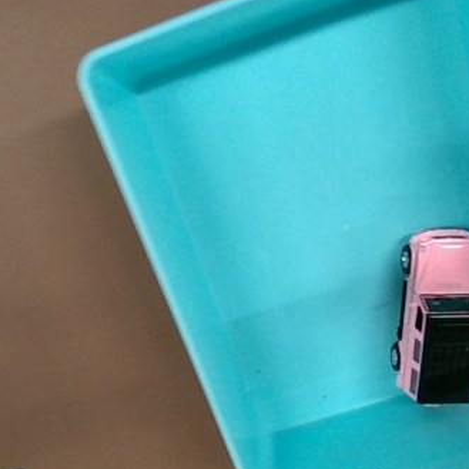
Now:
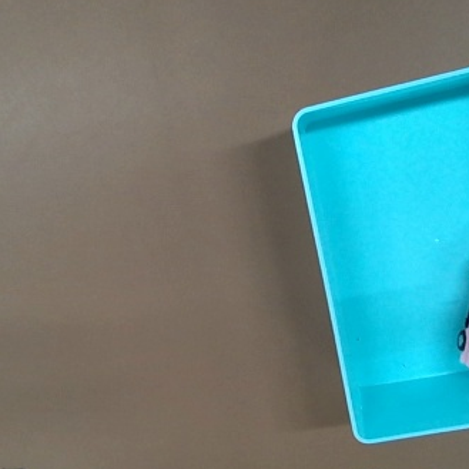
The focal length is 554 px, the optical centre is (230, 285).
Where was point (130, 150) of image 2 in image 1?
out of view
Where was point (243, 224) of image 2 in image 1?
[74, 235]
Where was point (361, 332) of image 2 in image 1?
[262, 361]
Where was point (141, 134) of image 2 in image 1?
out of view
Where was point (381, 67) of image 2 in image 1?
out of view
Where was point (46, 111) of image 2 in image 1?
out of view
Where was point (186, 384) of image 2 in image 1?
[41, 456]
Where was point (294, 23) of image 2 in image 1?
out of view
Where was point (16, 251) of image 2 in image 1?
out of view
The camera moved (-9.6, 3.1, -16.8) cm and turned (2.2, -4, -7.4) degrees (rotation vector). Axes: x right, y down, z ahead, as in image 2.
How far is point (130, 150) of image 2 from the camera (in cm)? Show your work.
Same point in image 1: out of view, so can't triangulate
Depth: about 58.1 cm
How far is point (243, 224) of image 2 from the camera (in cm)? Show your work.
Same point in image 1: (74, 235)
Lens distortion: small
Corrected for the turn = (74, 235) rotated by (-2.2, 4, 7.4) degrees = (122, 240)
Disparity in x = 122 - 243 = -121 px
Pixels from centre = 122 - 230 = -108 px
Depth = (focal length * move right - pixels from centre * move ahead) / disparity = (554 * (-9.6) - (-108) * (-16.8)) / (-121) = (-5318.4 - 1814.4) / (-121) = -7132.8 / (-121) = 58.9 cm
